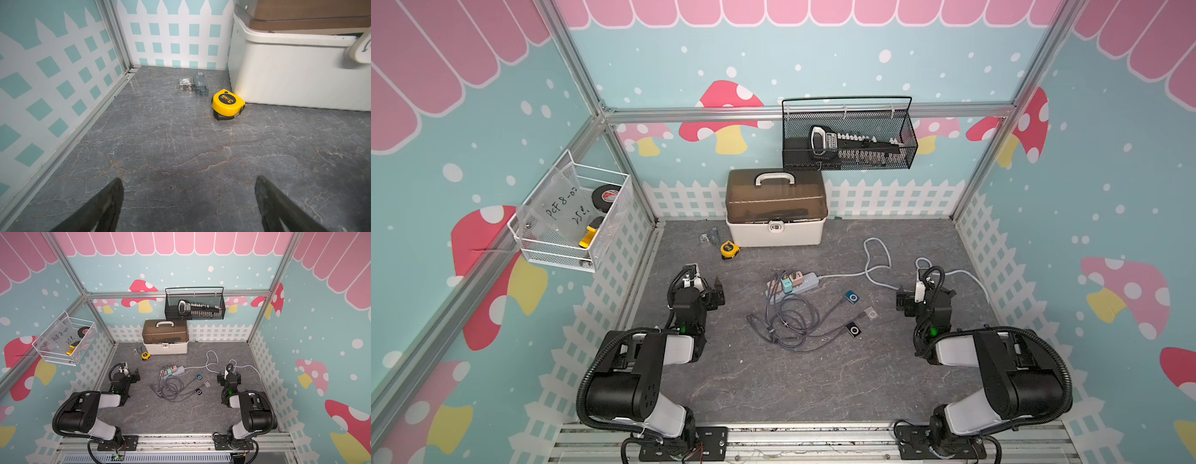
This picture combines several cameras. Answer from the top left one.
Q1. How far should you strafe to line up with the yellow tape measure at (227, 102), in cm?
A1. Estimate: 7.9 centimetres right.

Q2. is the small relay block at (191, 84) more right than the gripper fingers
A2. yes

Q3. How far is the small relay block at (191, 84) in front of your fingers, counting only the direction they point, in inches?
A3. 9.6 inches from the fingertips.

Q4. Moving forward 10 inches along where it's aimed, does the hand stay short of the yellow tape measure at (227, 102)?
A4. no

